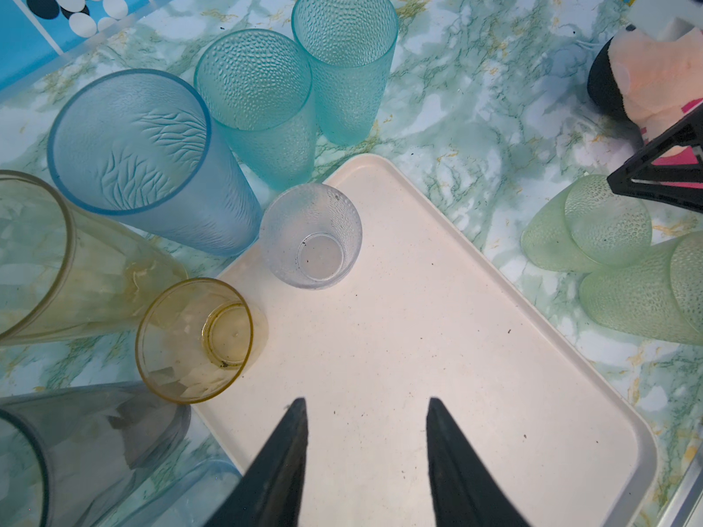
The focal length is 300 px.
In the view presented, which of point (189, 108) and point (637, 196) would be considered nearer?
point (189, 108)

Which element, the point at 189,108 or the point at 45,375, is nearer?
the point at 189,108

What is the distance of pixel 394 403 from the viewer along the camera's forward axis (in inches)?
10.57

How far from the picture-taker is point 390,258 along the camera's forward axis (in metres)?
0.291

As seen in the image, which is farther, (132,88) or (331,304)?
(331,304)

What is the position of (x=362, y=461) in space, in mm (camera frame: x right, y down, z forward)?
(10, 156, 260)

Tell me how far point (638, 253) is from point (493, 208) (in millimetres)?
122

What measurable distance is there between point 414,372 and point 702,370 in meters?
0.284

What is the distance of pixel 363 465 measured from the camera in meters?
0.260

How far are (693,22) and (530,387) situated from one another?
26.1cm

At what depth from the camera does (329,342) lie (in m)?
0.277

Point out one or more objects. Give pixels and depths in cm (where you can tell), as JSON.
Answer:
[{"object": "pale blue glass", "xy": [130, 141]}, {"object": "short clear glass", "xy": [310, 238]}, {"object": "tray", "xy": [427, 341], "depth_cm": 27.8}, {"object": "short amber glass", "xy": [194, 339]}]

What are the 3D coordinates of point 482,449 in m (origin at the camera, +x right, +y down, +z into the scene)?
(0.115, 0.151, 0.263)

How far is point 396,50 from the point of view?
1.109 ft

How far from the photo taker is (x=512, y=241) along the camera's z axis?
0.298 meters

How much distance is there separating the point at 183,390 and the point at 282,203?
0.135m

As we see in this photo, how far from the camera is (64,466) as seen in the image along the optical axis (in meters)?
0.143

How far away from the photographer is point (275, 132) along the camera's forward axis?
0.195 meters
